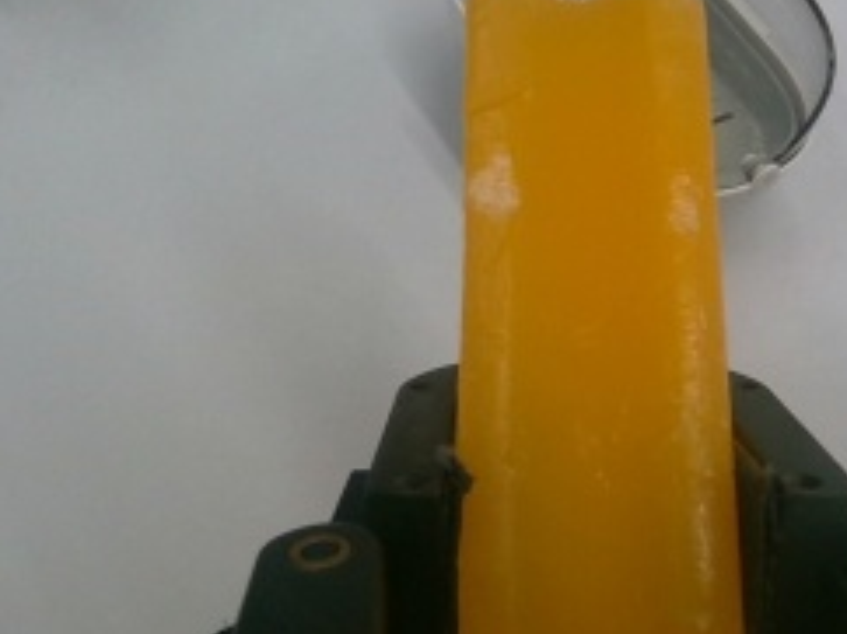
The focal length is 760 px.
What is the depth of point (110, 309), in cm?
24.8
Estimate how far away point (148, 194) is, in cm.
26.0
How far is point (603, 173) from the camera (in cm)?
8.7
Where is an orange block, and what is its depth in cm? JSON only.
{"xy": [600, 562], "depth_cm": 7.9}
